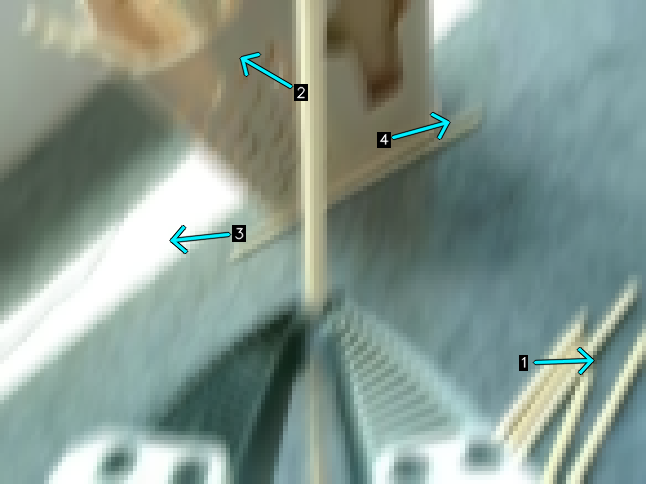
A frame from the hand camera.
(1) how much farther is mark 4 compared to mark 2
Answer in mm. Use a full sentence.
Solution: The extra depth of mark 4 over mark 2 is 114 mm.
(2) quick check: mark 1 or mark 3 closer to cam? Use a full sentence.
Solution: Comparing mark 1 with mark 3, the nearer to the camera is mark 1.
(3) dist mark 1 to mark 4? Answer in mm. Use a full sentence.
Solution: The direct distance between mark 1 and mark 4 works out to 170 mm.
